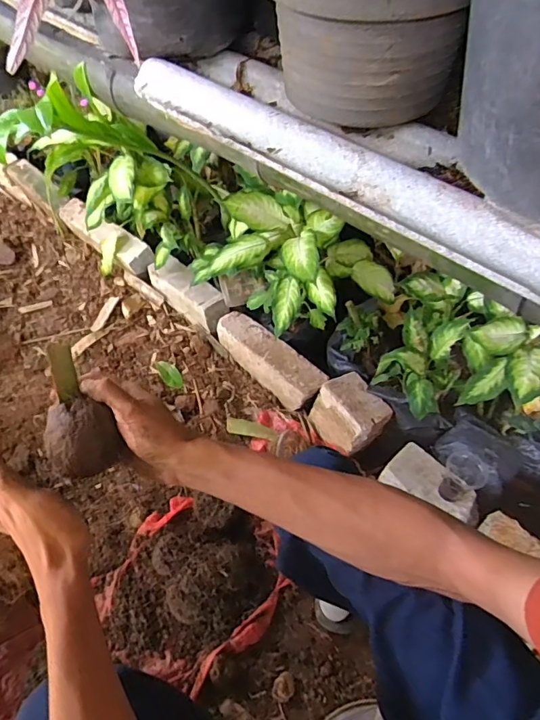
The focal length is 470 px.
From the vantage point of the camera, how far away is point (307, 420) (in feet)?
3.509

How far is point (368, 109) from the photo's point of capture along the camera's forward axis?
0.433m

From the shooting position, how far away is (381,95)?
422 millimetres

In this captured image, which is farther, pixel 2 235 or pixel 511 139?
pixel 2 235

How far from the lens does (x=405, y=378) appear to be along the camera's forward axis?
974mm

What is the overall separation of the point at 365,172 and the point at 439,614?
0.394m

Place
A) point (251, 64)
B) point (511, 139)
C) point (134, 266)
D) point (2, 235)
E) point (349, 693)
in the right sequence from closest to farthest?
point (511, 139) < point (251, 64) < point (349, 693) < point (134, 266) < point (2, 235)

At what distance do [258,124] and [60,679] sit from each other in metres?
0.503

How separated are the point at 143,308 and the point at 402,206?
97.5cm

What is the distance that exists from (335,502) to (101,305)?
107.7cm

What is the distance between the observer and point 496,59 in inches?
11.25

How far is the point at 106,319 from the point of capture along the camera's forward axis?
4.205ft

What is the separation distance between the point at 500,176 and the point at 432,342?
614 millimetres

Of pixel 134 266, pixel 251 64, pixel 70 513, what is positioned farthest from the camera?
pixel 134 266

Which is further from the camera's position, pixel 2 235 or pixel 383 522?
pixel 2 235

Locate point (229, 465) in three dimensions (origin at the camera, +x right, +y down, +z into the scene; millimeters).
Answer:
(-37, 95, 428)

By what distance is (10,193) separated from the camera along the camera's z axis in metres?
1.557

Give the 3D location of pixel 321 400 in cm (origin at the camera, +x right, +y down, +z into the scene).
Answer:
(10.9, 8.6, 100.7)

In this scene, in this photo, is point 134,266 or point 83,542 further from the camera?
point 134,266

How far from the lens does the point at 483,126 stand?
0.319 meters

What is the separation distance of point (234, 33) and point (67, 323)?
3.100 ft

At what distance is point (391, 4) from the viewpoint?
352 millimetres

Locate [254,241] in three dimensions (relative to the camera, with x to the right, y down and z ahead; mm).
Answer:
(-29, -228, 907)
